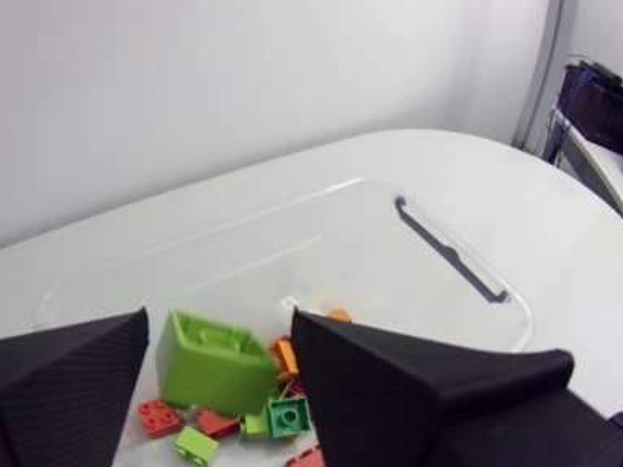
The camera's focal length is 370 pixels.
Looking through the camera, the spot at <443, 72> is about 32.6 in away.
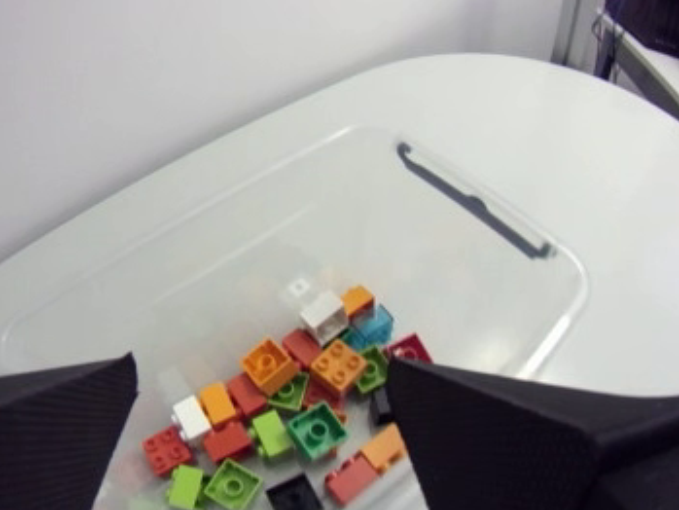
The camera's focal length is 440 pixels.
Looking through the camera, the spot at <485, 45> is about 38.0 in away.
